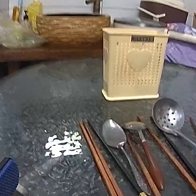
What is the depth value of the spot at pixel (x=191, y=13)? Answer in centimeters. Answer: Approximately 149.8 centimeters.
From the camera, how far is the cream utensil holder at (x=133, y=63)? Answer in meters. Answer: I'd estimate 0.497 meters.
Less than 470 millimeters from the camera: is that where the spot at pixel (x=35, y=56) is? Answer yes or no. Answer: No
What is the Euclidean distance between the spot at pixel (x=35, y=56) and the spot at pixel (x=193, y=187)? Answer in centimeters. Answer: I'd say 86.9 centimeters.
